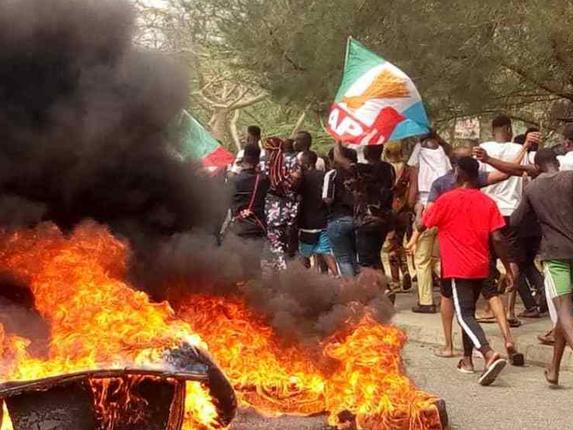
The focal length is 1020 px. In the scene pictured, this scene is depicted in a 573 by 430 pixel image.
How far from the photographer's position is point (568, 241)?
7910 mm

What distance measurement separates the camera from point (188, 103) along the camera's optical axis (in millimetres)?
6906

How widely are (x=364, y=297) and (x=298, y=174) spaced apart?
14.6 ft

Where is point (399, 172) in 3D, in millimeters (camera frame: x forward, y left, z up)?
(11480, -1270, 478)

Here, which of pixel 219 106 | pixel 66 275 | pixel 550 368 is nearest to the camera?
pixel 66 275

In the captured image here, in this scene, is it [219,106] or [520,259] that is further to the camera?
[219,106]

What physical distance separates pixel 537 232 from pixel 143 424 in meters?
5.90

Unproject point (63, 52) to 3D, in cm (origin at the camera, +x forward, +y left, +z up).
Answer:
(612, 134, 98)

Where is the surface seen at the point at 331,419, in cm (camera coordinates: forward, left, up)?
(605, -27, -121)

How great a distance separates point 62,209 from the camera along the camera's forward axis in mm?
6229

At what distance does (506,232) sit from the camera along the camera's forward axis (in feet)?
32.1

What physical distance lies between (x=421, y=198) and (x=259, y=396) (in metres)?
5.34

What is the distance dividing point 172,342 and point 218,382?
0.34 m

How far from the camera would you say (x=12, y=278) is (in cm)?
585

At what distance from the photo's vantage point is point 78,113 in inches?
237

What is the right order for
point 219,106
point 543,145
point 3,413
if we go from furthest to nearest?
point 219,106 → point 543,145 → point 3,413

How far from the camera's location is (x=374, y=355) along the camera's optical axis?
612 cm

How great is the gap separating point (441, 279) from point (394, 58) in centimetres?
419

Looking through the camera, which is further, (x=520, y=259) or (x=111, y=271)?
(x=520, y=259)

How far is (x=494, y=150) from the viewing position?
1004cm

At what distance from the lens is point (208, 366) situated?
4.96m

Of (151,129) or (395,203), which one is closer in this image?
(151,129)

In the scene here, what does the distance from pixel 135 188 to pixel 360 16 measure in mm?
6441
